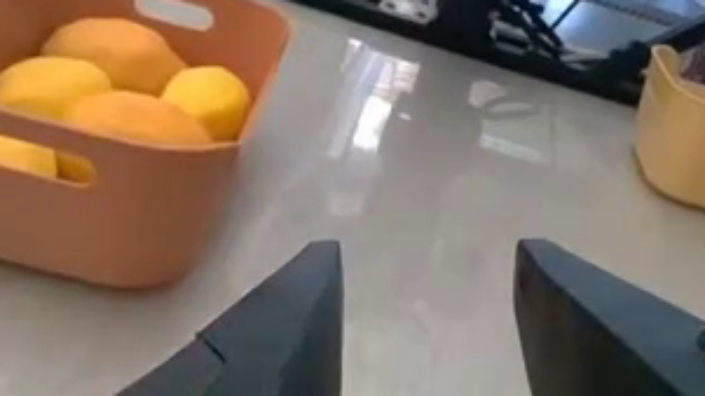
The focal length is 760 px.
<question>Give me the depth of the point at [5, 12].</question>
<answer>0.38 m, roughly.</answer>
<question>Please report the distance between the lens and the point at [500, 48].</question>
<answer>Close to 0.68 m.</answer>
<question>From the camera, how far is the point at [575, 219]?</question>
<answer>Somewhere near 0.46 m.</answer>
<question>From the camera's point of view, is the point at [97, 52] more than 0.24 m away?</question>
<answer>Yes.</answer>
